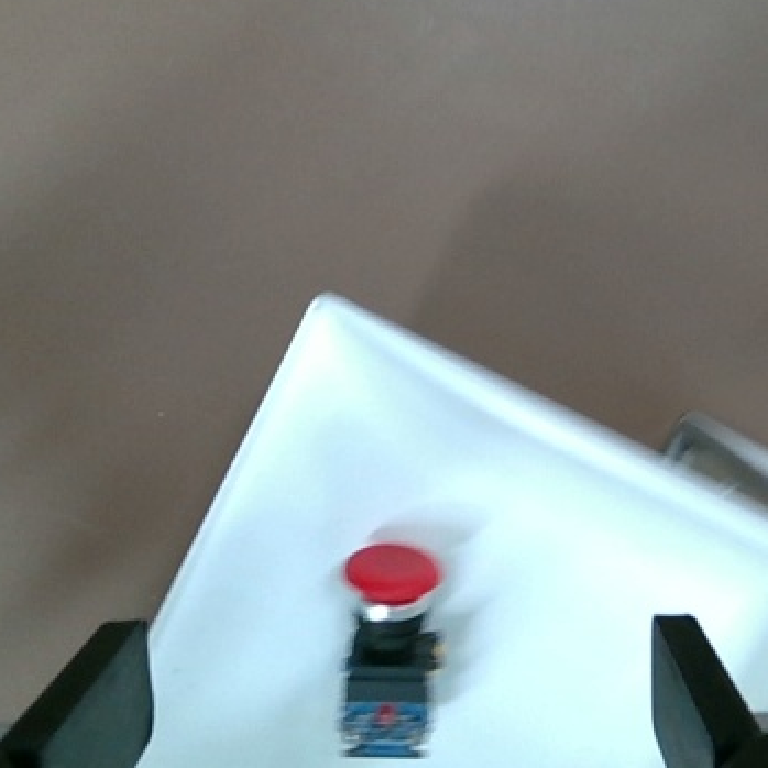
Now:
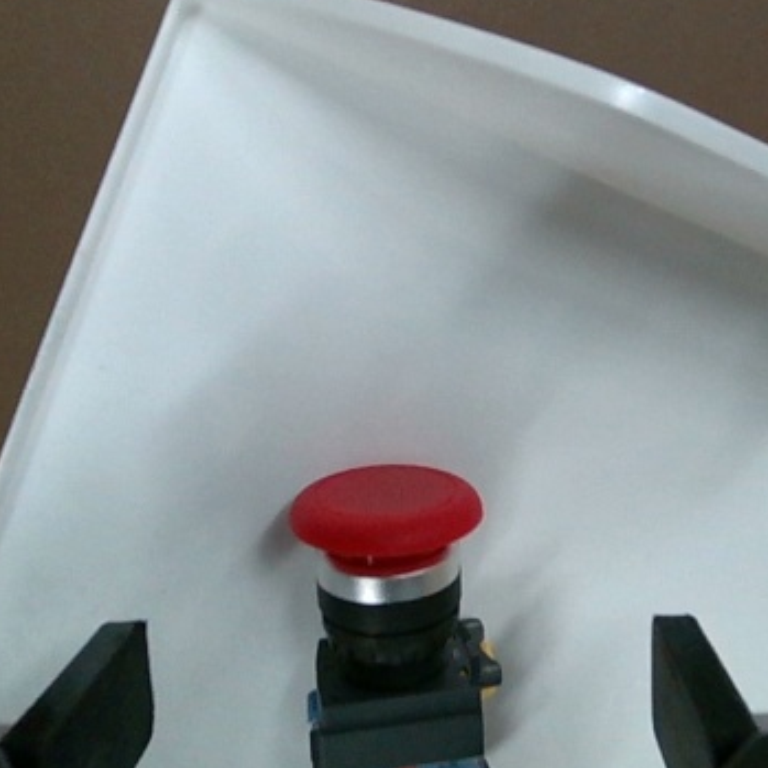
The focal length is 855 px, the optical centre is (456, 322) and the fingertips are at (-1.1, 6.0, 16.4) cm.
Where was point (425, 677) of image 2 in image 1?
[403, 659]
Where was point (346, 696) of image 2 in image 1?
[363, 662]
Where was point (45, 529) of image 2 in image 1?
[222, 554]
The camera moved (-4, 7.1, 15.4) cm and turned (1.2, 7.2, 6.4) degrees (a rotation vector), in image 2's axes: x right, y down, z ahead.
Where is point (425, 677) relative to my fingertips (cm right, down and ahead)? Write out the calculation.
Same point in image 1: (403, 659)
Lens distortion: small
Corrected for the turn = (403, 659) rotated by (-1.2, -7.2, -6.4) degrees = (333, 694)
Disparity in x = 333 − 425 = -92 px
Pixels from centre = 333 − 456 = -123 px
Depth = (focal length × move right − pixels from centre × move ahead) / disparity = (855 × (-4) − (-123) × 15.4) / (-92) = (-3420 − (-1894.2)) / (-92) = -1525.8 / (-92) = 16.6 cm
Right of the camera = (x − centre x) × depth / focal length = (425 − 456) × 16.6 / 855 = -0.6 cm
Down from the camera = (y − centre y) × depth / focal length = (677 − 322) × 16.6 / 855 = 6.9 cm
From the fingertips = (right, down, depth) − fingertips = (-0.6, 6.9, 16.6) − (-1.1, 6.0, 16.4) = (0.5, 0.9, 0.2) cm
Would the fingertips close on that exact spot? maybe
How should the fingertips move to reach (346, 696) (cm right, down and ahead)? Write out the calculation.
Same point in image 1: (363, 662)
Lens distortion: small
Corrected for the turn = (363, 662) rotated by (-1.2, -7.2, -6.4) degrees = (292, 704)
Disparity in x = 292 − 346 = -54 px
Pixels from centre = 292 − 456 = -164 px
Depth = (focal length × move right − pixels from centre × move ahead) / disparity = (855 × (-4) − (-164) × 15.4) / (-54) = (-3420 − (-2525.6)) / (-54) = -894.4 / (-54) = 16.6 cm
Right of the camera = (x − centre x) × depth / focal length = (346 − 456) × 16.6 / 855 = -2.1 cm
Down from the camera = (y − centre y) × depth / focal length = (696 − 322) × 16.6 / 855 = 7.3 cm
From the fingertips = (right, down, depth) − fingertips = (-2.1, 7.3, 16.6) − (-1.1, 6.0, 16.4) = (-1.0, 1.3, 0.2) cm
Would the fingertips close on that exact spot? maybe
